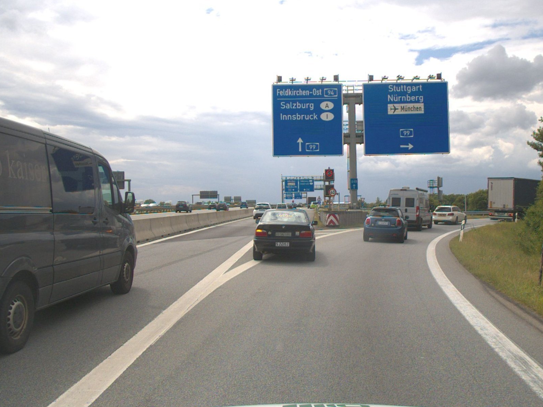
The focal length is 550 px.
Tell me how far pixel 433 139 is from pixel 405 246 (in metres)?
25.6

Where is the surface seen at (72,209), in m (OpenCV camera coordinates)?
(-2.50, 0.07, 7.05)

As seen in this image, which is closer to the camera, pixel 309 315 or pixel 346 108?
pixel 309 315

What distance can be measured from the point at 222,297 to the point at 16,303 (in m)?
3.92

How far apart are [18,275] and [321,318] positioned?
378cm

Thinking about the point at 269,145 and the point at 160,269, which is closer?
the point at 160,269

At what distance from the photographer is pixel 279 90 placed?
146 ft

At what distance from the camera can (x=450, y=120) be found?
44157mm

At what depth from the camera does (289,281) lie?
35.7 feet

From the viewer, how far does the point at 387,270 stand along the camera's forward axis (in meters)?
12.9

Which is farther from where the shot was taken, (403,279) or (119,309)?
(403,279)

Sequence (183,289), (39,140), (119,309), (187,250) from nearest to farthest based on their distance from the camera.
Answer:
1. (39,140)
2. (119,309)
3. (183,289)
4. (187,250)

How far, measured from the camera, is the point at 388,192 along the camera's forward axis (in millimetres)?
33848

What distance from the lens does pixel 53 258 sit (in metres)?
6.43

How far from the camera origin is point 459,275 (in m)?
12.0

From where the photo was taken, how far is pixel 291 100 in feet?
146

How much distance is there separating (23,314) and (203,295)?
12.2 ft

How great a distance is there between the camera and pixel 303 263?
1400cm

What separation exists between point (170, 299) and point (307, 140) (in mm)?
36620

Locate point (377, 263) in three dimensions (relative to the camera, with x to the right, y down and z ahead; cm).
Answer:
(281, 151, 1452)

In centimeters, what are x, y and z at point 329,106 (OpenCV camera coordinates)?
(471, -755, 4452)

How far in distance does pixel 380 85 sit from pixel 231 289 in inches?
1474

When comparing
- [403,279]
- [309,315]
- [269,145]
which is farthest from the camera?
[269,145]
